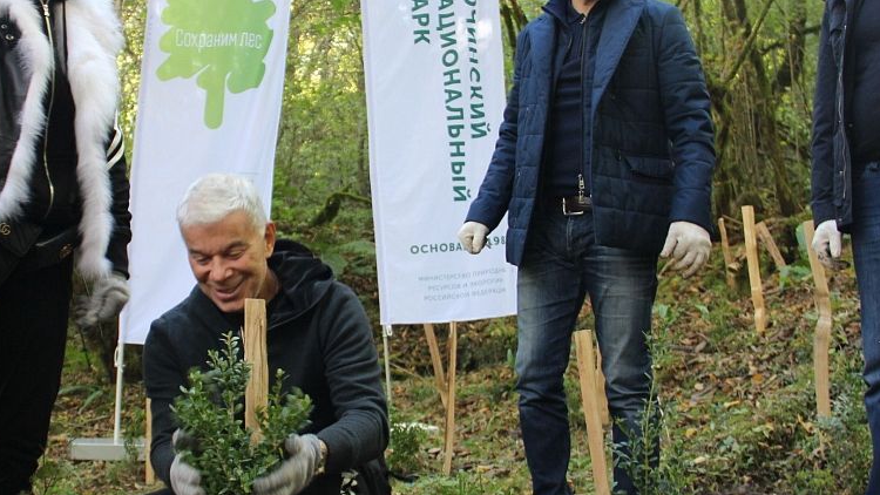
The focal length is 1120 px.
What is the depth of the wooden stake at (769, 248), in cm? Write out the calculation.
Edge pixels: (757, 223), (782, 269)
Actual size ≈ 38.0 cm
Apparent size = √((782 - 757)² + (269 - 223)²) = 52 px
Distance from the camera = focal length · actual size / apparent size = 1120 · 38.0 / 52 = 818.5 cm
